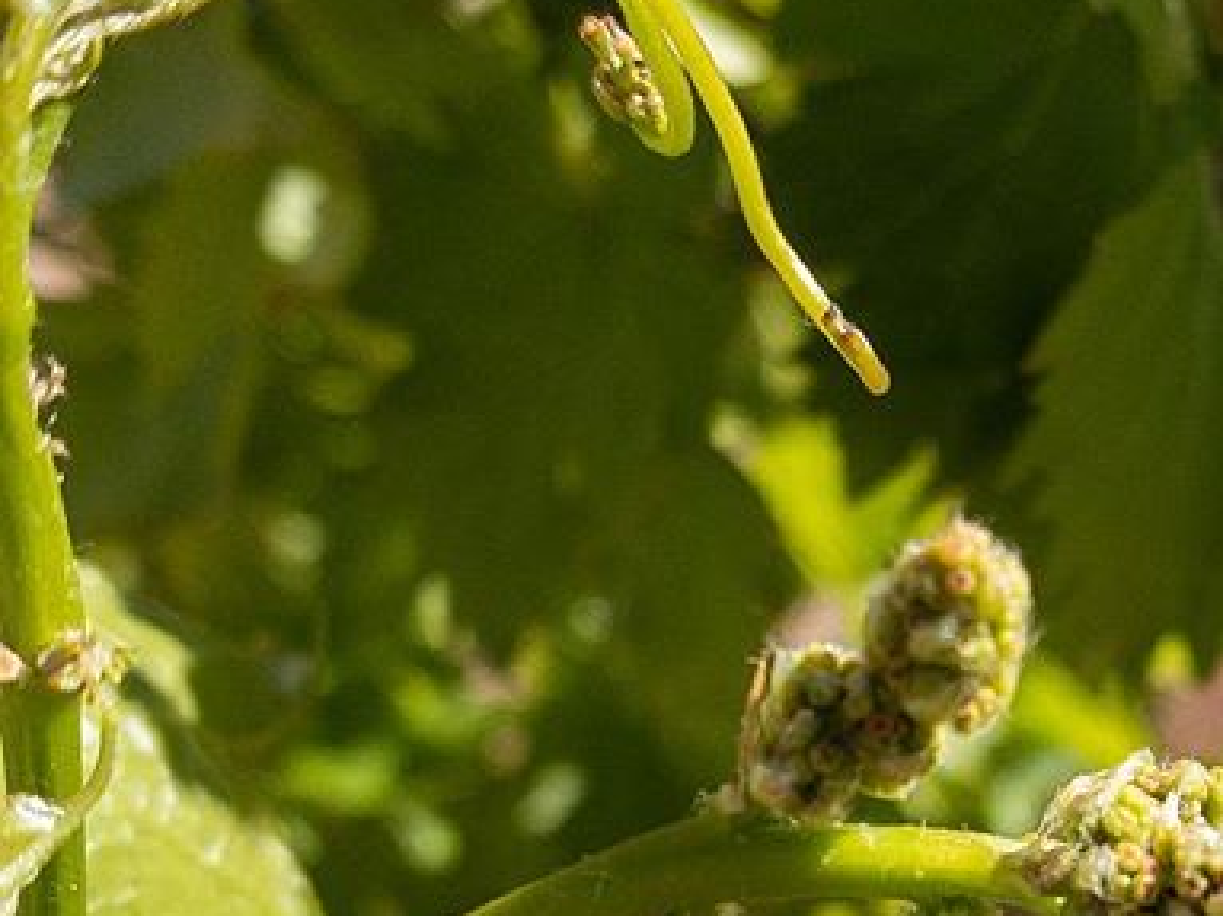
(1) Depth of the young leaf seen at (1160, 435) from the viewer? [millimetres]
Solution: Approximately 381 millimetres.
